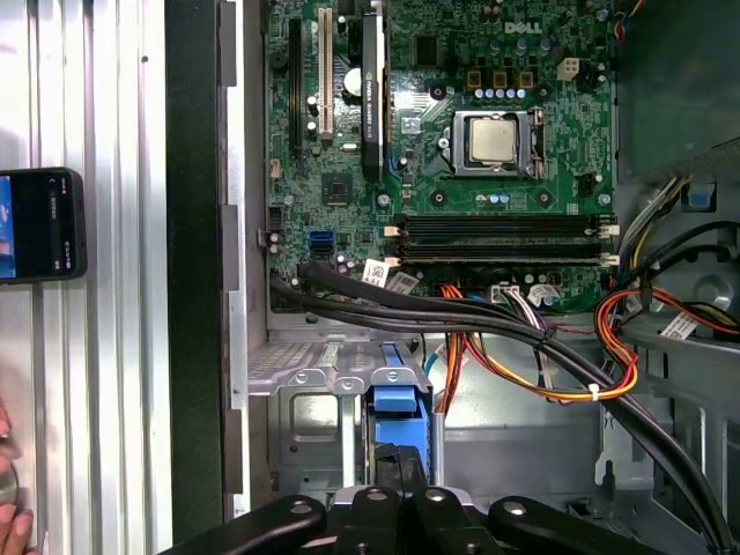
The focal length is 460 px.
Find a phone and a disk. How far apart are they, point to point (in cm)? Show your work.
Phone: at (41, 227), depth ≈ 31.9 cm
Disk: at (393, 393), depth ≈ 17.9 cm
Gap in the image plane ≈ 25.5 cm
Depth gap = 31.9 - 17.9 = 14.0 cm
Distance = √(gap in the image plane² + depth gap²) = √(25.5² + 14.0²) = 29.1 cm
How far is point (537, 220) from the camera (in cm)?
31.6
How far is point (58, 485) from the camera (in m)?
0.334
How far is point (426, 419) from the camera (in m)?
0.184
